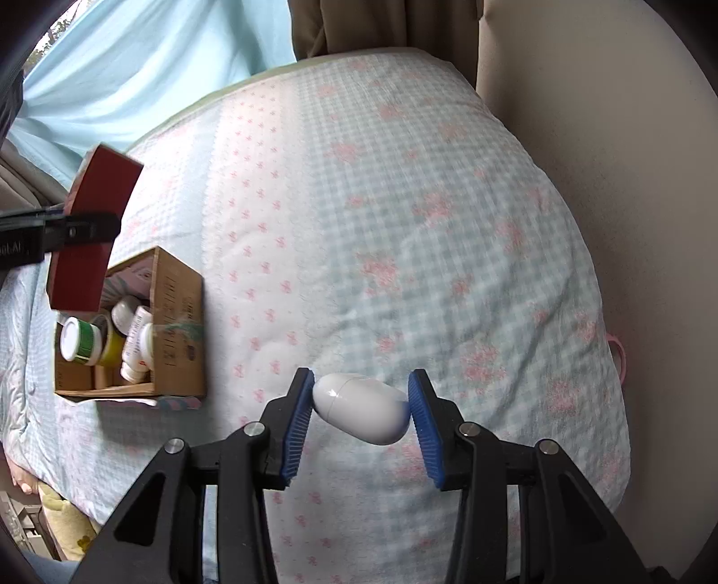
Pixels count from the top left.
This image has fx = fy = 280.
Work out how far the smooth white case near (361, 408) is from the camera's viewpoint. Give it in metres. 0.093
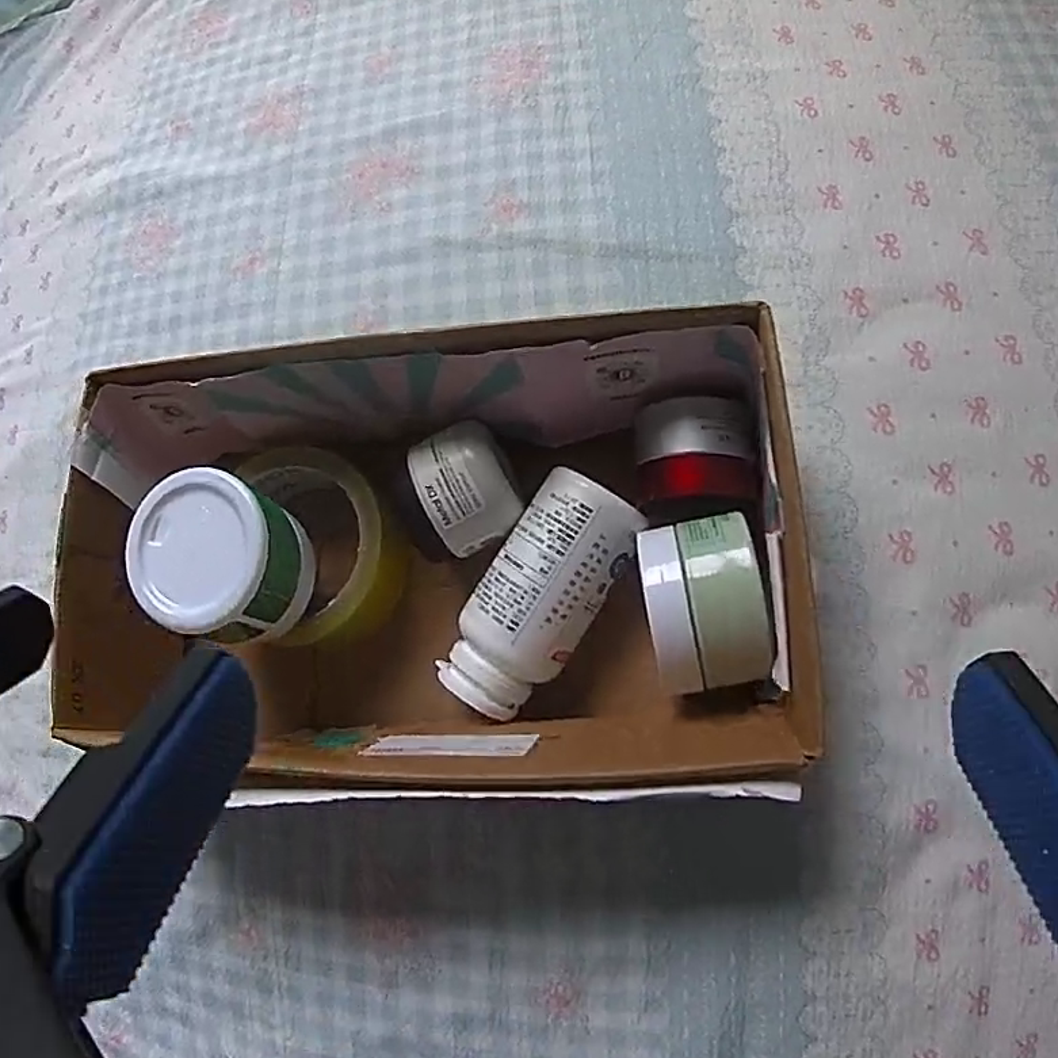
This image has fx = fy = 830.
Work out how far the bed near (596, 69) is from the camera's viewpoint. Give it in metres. 0.463
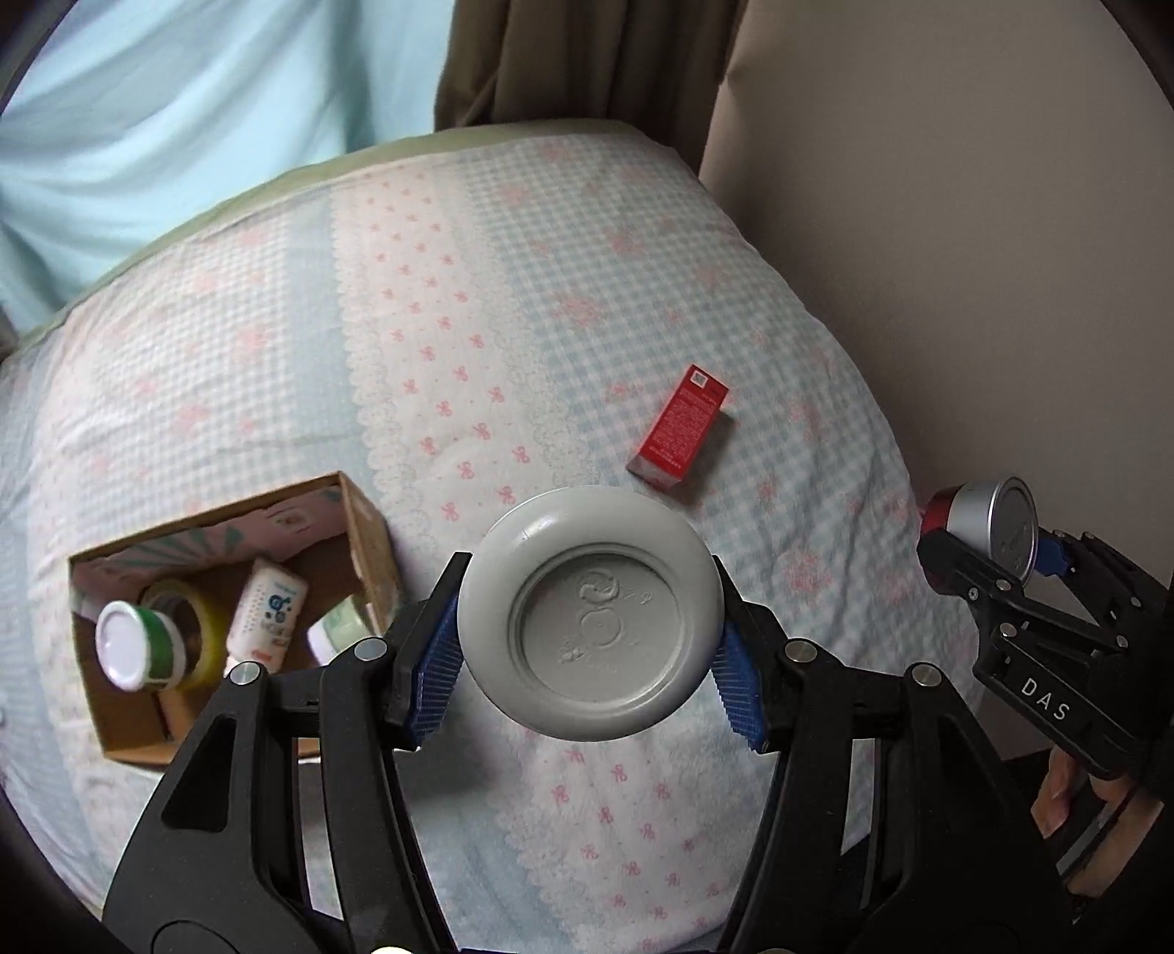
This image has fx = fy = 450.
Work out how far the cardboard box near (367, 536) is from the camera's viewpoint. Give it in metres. 0.259
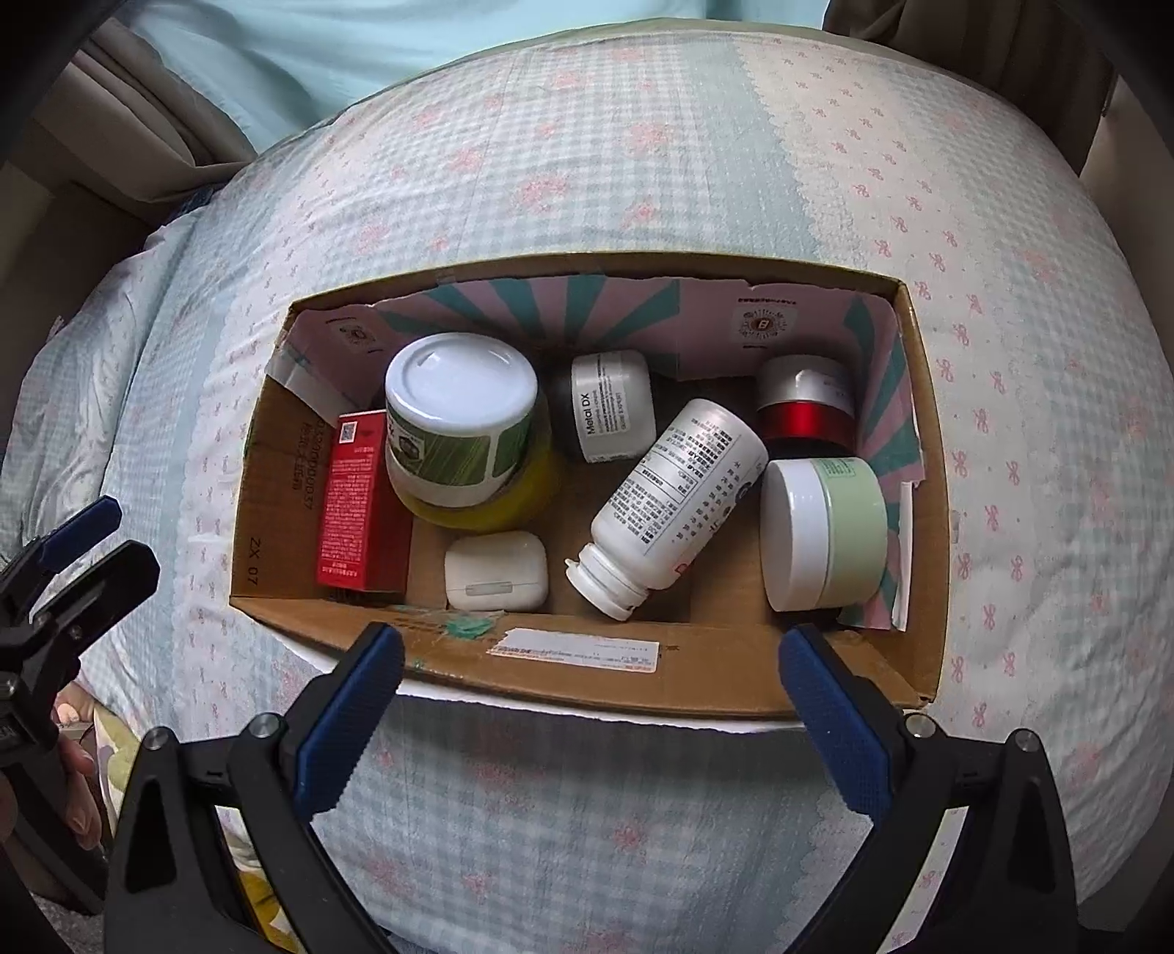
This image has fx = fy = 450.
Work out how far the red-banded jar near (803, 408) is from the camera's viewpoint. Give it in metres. 0.185
